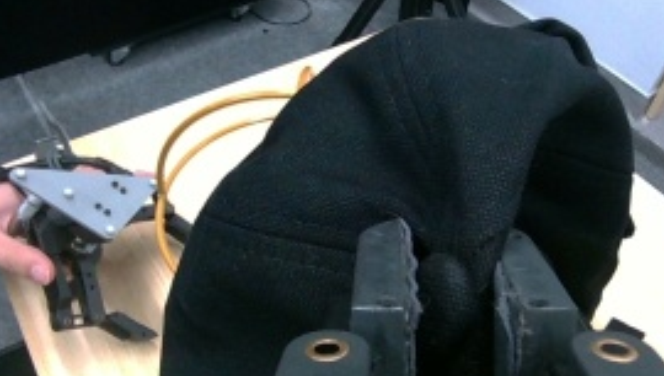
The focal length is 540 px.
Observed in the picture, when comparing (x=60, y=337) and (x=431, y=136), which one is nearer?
(x=431, y=136)

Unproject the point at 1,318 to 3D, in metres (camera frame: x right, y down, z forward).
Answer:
(-0.712, 0.287, 1.226)

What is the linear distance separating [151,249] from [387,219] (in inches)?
17.65

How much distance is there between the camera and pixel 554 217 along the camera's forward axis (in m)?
0.159

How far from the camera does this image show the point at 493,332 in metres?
0.087

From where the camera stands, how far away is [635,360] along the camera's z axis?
0.061m

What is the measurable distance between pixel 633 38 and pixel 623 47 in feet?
0.151

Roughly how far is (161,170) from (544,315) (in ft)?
1.474

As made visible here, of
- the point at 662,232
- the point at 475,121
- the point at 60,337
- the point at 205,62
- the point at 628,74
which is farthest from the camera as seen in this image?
the point at 205,62

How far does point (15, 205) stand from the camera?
427mm

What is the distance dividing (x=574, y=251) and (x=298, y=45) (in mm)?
1735

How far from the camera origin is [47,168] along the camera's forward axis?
0.416 m

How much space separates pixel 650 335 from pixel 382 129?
0.445m

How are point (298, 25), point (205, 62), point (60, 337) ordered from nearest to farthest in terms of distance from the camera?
point (60, 337) < point (205, 62) < point (298, 25)

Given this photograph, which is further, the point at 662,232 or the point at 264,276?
the point at 662,232

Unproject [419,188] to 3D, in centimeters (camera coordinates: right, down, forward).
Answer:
(1.8, 0.0, 10.7)

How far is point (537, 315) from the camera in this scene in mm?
71

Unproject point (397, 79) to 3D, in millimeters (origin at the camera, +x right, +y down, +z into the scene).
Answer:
(14, -23, 117)

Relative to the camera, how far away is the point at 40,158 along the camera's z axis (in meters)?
0.424

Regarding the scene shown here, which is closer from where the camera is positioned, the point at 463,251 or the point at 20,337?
the point at 463,251

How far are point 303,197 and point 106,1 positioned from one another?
168.5 cm

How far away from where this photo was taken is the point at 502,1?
1874mm

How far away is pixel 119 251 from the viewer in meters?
0.516
